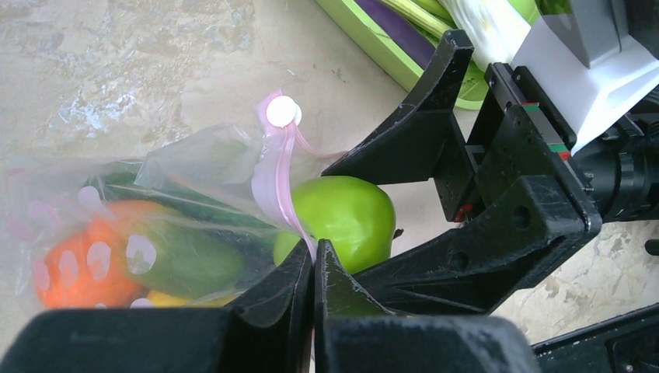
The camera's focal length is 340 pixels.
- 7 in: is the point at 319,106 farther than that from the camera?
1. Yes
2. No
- 1.
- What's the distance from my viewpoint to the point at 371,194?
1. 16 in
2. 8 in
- 2.
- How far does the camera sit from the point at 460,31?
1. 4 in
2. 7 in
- 2.
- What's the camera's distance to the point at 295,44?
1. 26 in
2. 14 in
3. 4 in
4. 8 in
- 2.
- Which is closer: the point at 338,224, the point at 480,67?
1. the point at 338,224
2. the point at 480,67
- 1.
